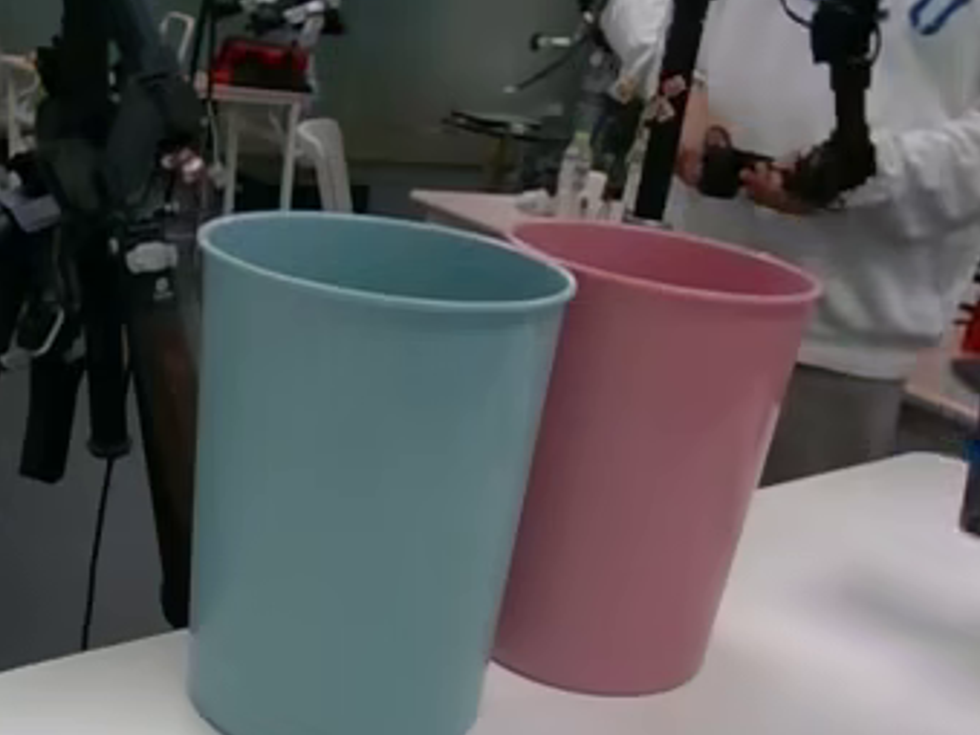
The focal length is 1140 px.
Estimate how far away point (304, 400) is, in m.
0.412
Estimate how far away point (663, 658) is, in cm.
58.3
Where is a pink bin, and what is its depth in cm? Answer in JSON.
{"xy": [663, 400], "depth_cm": 50.6}
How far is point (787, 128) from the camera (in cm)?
117.8
